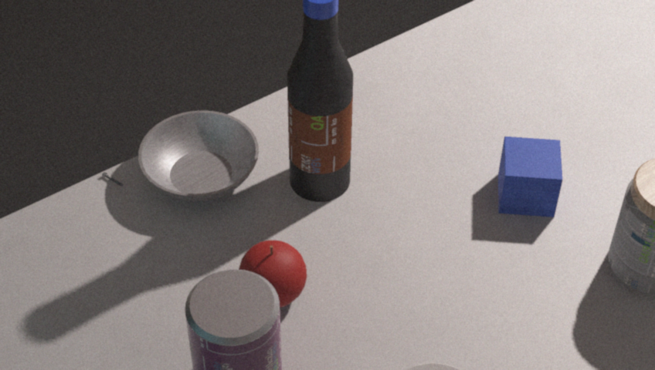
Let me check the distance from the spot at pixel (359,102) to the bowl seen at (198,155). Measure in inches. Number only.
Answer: 7.2
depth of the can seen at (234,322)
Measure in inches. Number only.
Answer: 35.3
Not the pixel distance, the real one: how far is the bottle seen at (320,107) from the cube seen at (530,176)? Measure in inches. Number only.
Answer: 8.2
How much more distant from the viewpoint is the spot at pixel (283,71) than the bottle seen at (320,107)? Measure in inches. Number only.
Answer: 50.0
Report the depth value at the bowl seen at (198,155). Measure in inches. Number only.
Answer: 45.9
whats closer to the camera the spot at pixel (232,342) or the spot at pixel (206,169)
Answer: spot at pixel (232,342)
